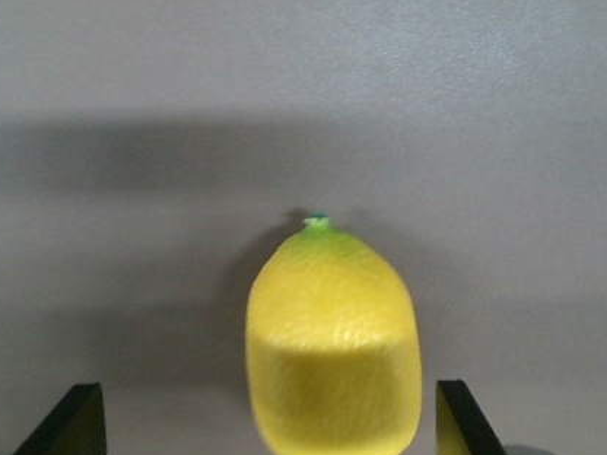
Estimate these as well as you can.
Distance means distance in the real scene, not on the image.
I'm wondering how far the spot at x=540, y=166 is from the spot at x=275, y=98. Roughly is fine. Looks like 11 cm.
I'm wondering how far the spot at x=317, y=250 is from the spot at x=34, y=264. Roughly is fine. Looks like 12 cm.
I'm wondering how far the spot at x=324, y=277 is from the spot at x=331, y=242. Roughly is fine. Looks like 2 cm.
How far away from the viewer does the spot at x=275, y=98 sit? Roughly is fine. Somewhere near 21 cm.
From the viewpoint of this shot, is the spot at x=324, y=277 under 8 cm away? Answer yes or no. No
